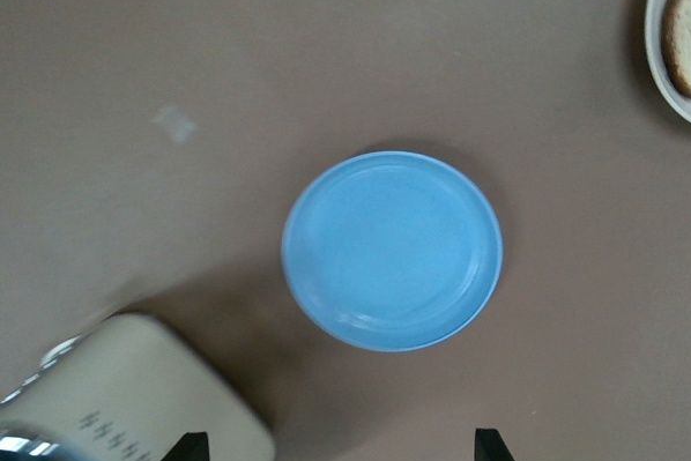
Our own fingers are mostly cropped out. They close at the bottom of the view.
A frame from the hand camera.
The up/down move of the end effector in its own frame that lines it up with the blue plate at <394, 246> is 6.1 centimeters up.
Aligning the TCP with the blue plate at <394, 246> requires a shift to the right.
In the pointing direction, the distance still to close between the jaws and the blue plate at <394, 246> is 26.5 centimeters.
